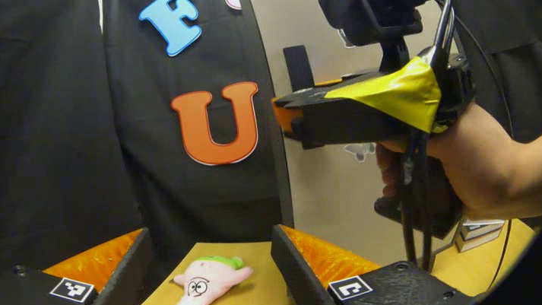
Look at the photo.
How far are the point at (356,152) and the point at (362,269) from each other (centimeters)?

Somewhere around 25.2 centimeters.

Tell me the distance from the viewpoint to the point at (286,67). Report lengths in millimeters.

I'd say 308 millimeters.

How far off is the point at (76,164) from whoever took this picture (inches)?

The camera is 23.2 inches from the point at (76,164).

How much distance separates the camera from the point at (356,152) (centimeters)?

About 33.1 centimeters from the camera.

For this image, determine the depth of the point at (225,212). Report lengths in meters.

Somewhere near 0.885 meters.

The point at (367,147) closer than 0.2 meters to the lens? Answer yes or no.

No

